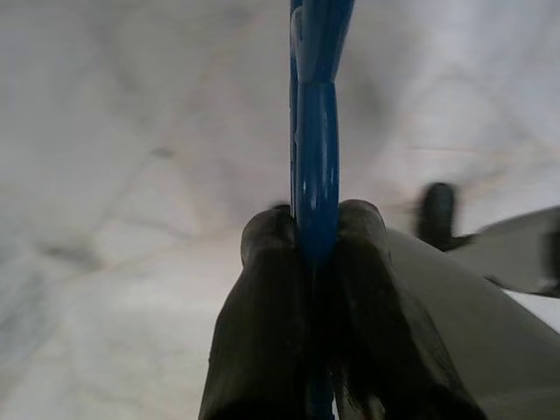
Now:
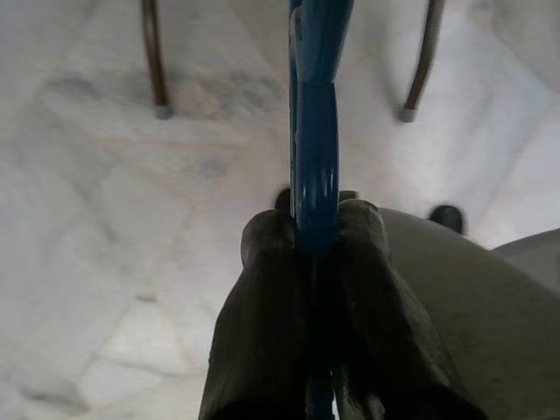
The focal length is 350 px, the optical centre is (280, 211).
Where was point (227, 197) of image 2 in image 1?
[251, 39]
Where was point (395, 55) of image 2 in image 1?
out of view
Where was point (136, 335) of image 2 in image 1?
[152, 186]
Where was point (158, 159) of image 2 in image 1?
out of view
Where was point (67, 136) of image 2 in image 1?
out of view
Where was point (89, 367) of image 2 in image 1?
[103, 221]
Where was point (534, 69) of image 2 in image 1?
out of view
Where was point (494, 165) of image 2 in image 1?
[528, 17]
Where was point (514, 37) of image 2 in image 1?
out of view
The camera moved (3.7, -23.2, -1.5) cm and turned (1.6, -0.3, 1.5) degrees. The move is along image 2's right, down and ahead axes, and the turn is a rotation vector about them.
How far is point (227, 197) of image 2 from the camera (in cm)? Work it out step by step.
In image 1: (251, 39)
Lens distortion: small
Without the rotation = (251, 39) rotated by (-1.6, 0.3, -1.5) degrees = (249, 52)
Disparity in y = 52 − 197 = -145 px
Pixels from centre = 52 − 211 = -159 px
Depth = (focal length × move down − pixels from centre × move ahead) / disparity = (350 × (-23.2) − (-159) × (-1.5)) / (-145) = (-8120 − 238.5) / (-145) = -8358.5 / (-145) = 57.6 cm
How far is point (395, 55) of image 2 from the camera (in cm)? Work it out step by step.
In image 1: out of view, so can't triangulate
Estimated depth ≈ 55.2 cm
